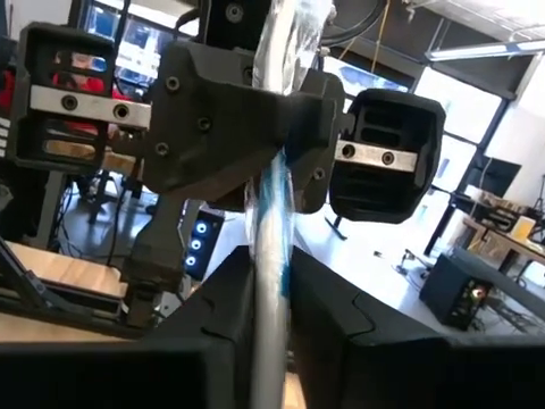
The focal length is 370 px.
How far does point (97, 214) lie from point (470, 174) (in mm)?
3421

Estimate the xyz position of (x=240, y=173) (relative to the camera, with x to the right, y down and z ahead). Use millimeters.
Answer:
(-10, -10, 112)

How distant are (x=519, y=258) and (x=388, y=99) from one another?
149.69 inches

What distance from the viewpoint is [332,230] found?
4178 millimetres

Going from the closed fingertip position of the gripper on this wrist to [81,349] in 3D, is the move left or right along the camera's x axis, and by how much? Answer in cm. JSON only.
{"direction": "left", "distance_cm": 1.8}

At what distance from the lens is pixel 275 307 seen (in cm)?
8.8

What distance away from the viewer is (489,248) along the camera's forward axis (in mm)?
3417

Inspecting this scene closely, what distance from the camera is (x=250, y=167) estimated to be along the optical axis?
0.11m

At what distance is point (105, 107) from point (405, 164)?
13.3 centimetres

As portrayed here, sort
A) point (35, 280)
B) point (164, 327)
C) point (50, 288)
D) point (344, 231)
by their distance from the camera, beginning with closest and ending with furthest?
point (164, 327) < point (35, 280) < point (50, 288) < point (344, 231)

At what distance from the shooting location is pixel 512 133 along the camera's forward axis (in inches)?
186.18

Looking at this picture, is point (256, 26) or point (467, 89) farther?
point (467, 89)

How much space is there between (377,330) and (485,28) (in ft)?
16.59

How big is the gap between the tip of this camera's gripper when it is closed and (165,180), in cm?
4.9

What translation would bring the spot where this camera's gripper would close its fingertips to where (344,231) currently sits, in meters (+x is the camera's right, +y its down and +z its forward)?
(0.809, 0.285, 4.191)

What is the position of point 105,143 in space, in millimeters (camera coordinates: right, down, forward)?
(-69, -25, 145)

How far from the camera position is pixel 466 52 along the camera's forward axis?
3.80 meters

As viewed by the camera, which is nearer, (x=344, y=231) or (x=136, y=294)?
(x=136, y=294)

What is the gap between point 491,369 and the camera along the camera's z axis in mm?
36

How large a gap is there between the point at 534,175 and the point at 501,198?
5.478ft

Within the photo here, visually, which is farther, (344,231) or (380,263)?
(344,231)

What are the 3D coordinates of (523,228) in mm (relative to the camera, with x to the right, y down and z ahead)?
(1976, 192, 3082)

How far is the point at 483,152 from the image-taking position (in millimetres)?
4855

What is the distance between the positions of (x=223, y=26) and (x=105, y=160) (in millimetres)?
72

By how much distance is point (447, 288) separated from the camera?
3080 mm

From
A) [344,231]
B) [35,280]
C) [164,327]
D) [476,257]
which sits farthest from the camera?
[344,231]

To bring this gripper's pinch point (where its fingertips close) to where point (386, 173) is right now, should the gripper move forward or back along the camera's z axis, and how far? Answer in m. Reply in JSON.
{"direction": "forward", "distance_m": 0.066}
